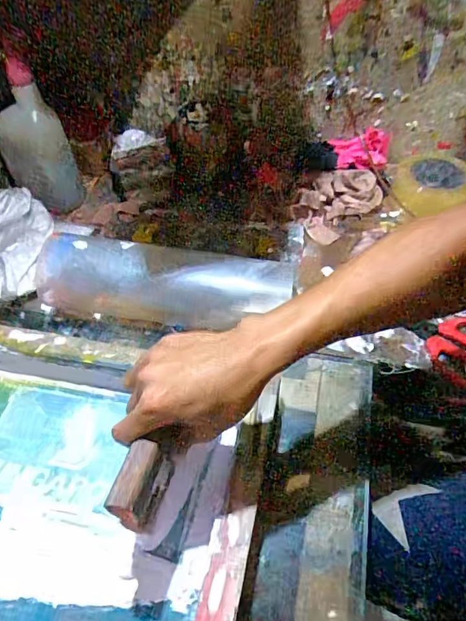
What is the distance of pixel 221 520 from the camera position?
1.235 ft

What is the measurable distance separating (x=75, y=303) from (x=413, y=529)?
46.1cm

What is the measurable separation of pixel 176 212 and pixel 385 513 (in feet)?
1.596

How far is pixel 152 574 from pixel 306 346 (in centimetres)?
24.5

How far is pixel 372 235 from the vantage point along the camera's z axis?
2.088ft

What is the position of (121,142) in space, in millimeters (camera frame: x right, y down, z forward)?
(-190, -286, 748)

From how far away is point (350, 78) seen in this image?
2.147ft

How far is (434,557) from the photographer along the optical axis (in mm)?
427

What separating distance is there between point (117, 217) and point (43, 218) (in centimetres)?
10.8

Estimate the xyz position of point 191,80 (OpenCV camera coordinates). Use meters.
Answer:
(-0.065, -0.362, 0.690)

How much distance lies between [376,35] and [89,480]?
2.206ft

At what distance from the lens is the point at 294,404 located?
1.599ft

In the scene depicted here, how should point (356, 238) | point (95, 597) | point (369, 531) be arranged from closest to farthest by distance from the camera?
point (95, 597) < point (369, 531) < point (356, 238)

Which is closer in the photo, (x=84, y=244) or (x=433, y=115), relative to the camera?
(x=84, y=244)

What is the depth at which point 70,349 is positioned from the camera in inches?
19.47

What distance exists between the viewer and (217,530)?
372mm

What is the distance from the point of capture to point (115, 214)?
65.7cm

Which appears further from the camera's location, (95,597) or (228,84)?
(228,84)

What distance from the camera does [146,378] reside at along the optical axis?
12.98 inches

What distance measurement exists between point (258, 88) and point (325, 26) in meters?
0.129

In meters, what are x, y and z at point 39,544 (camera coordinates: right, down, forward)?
(-0.178, 0.216, 0.404)

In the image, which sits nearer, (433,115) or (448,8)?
(448,8)

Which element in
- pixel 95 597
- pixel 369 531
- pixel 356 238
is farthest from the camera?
pixel 356 238
